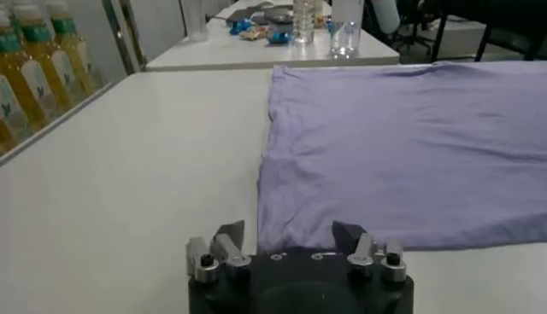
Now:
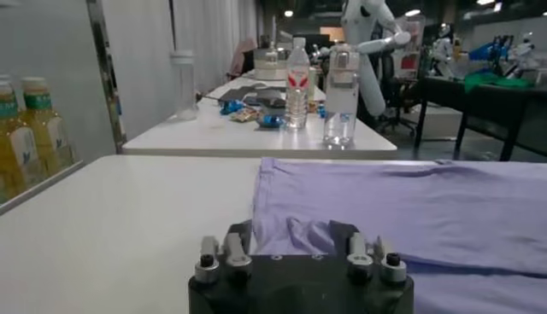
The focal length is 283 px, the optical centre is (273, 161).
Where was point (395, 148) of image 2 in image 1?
[397, 55]
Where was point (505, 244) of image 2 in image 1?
[473, 118]
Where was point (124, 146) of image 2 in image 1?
[147, 65]
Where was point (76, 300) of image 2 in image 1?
[148, 160]
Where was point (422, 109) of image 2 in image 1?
[441, 24]
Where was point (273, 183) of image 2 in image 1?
[284, 86]
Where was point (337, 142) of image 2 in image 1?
[342, 53]
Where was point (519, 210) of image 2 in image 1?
[495, 96]
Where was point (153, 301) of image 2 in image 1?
[201, 159]
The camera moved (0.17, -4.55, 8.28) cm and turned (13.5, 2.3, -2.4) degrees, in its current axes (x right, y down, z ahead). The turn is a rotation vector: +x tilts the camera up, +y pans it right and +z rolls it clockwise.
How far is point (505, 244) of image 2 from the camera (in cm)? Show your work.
Match in image 1: (473, 118)
Lens distortion: small
Without the rotation = (473, 118) rotated by (-13.5, -2.3, 2.4) degrees = (456, 193)
Disparity in y = 193 - 244 = -51 px
Pixels from centre = 193 - 161 = 32 px
Depth = (focal length * move down - pixels from centre * move ahead) / disparity = (283 * (-4.55) - 32 * 8.28) / (-51) = (-1287.65 - 264.96) / (-51) = -1552.61 / (-51) = 30.4 cm
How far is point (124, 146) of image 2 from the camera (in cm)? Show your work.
Match in image 1: (147, 65)
Lens distortion: small
Without the rotation = (147, 65) rotated by (-13.5, -2.3, 2.4) degrees = (143, 129)
Disparity in x = 143 - 124 = 19 px
Pixels from centre = 143 - 273 = -130 px
Depth = (focal length * move right - pixels from centre * move ahead) / disparity = (283 * 0.17 - (-130) * 8.28) / 19 = (48.11 - (-1076.4)) / 19 = 1124.51 / 19 = 59.2 cm
